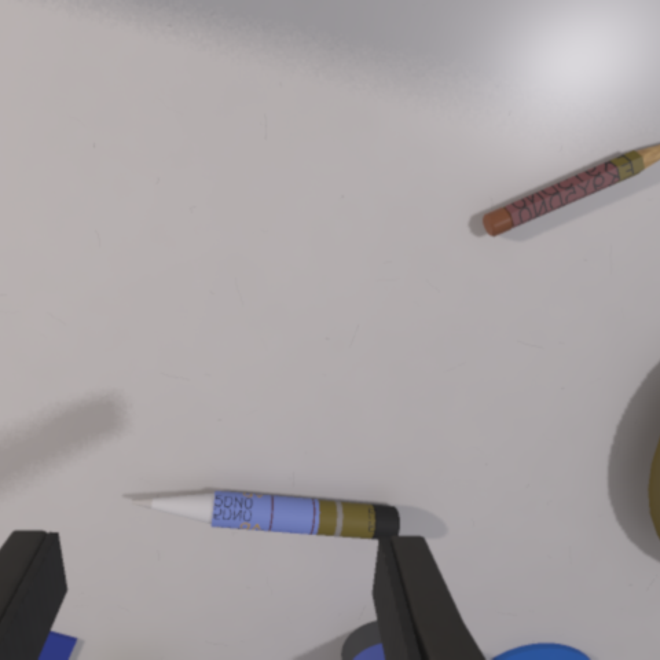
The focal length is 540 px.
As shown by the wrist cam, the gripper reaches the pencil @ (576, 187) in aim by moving up.
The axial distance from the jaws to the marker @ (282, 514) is 0.117 metres.
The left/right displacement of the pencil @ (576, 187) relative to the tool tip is 0.137 metres to the right.
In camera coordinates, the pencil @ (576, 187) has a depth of 0.224 metres.
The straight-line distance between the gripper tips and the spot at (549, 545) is 0.249 metres.
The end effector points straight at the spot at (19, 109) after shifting 0.086 metres to the left and 0.094 metres up.
